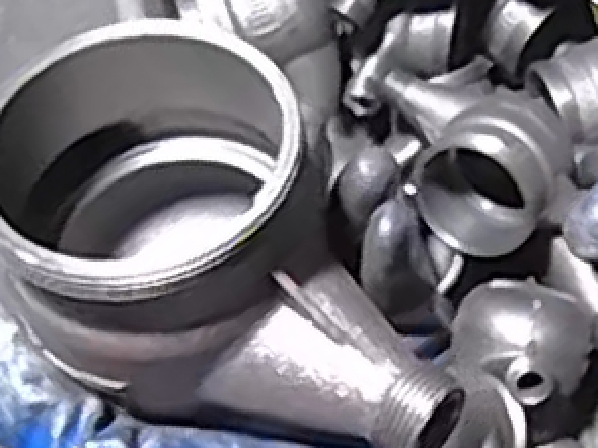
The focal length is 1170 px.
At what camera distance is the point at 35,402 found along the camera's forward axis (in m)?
0.30

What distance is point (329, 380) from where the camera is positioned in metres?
0.29

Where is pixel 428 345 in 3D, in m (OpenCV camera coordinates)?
(0.037, 0.034, 0.329)

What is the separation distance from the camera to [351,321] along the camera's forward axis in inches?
11.61

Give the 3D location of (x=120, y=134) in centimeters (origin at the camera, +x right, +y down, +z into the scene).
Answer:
(-4.9, -2.5, 34.4)

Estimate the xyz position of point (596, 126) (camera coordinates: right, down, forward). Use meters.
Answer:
(0.193, -0.063, 0.744)

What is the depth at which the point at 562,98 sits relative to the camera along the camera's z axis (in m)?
0.75

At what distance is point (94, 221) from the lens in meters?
0.35

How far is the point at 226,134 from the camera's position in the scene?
13.61 inches

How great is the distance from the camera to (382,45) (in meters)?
0.76

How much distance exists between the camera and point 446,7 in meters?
0.75

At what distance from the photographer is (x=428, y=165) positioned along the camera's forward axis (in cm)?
71.5
